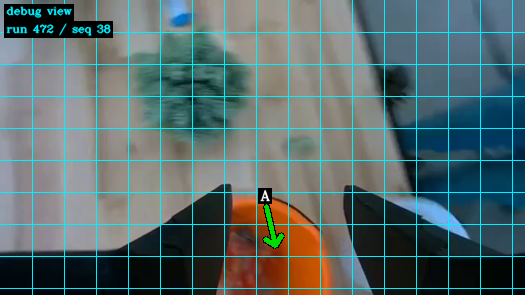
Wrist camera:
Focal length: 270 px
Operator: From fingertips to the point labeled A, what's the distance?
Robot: Straight-line range from the fingertips to the point labeled A: 26.6cm.
